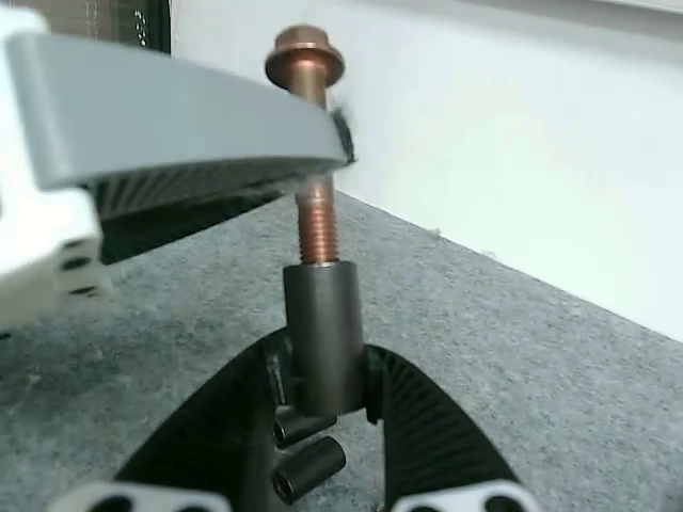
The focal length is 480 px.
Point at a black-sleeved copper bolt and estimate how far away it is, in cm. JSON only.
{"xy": [304, 64], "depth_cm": 12.4}
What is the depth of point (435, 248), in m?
0.496
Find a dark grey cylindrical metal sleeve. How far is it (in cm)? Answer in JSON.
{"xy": [321, 292], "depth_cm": 10.8}
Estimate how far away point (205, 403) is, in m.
0.092
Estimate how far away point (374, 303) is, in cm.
38.9
